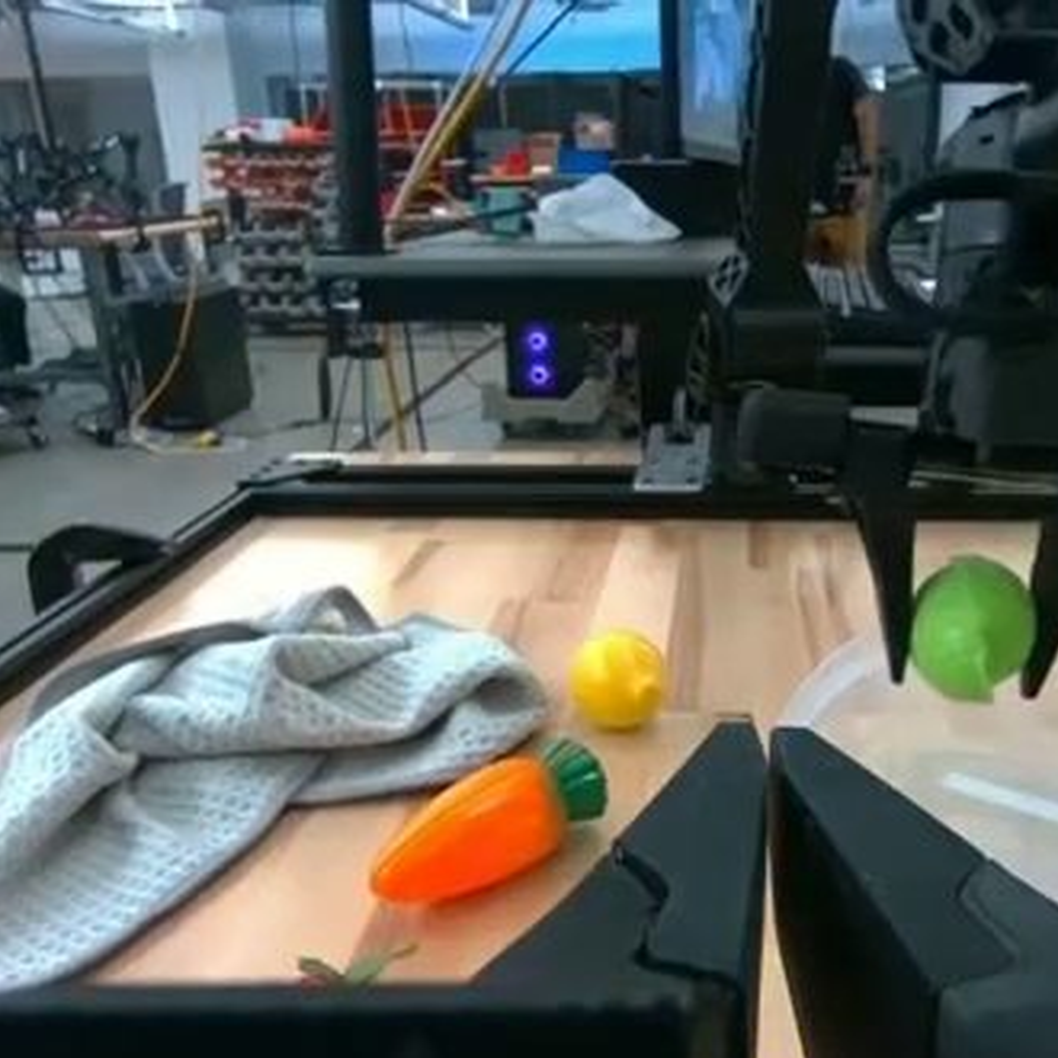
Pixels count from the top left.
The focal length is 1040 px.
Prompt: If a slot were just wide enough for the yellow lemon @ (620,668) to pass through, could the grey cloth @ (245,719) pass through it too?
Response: no

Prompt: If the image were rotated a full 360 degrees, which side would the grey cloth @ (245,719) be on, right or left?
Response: left

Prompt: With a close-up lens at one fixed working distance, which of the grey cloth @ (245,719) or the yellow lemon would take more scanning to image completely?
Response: the grey cloth

